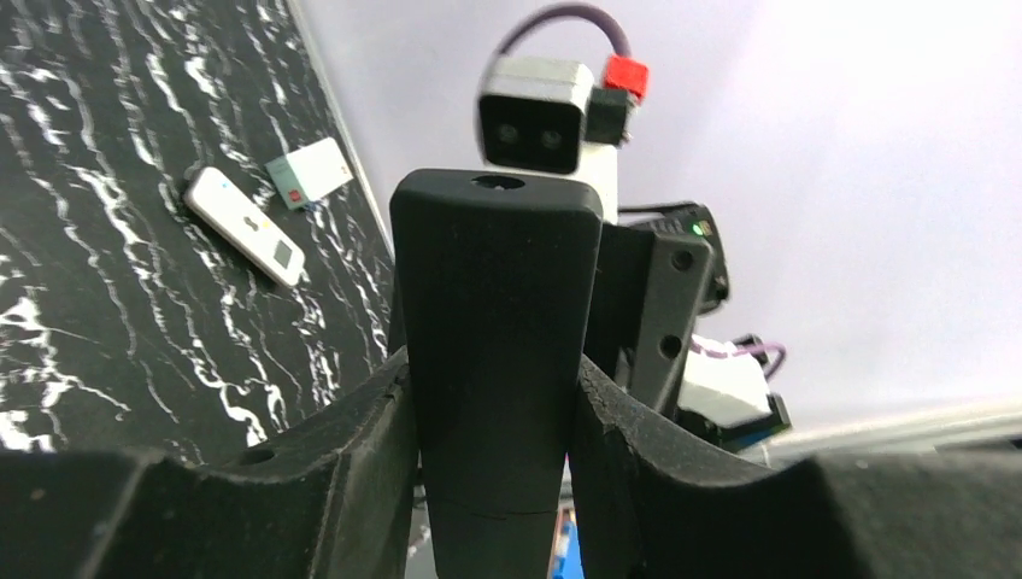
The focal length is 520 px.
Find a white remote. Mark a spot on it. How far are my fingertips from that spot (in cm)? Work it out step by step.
Where the fingertips would meet: at (493, 356), depth: about 14.9 cm
White remote: at (215, 198), depth: about 46.2 cm
Ahead = object depth - fingertip depth = 46.2 - 14.9 = 31.3 cm
Right of the fingertips: about -25.4 cm
Down from the fingertips: about -10.3 cm
Straight-line distance = sqrt(ahead^2 + right^2 + down^2) = sqrt(31.3^2 + (-25.4)^2 + (-10.3)^2) = 41.6 cm
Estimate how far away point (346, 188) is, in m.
0.72
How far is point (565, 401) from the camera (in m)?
0.12
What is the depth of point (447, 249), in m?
0.10
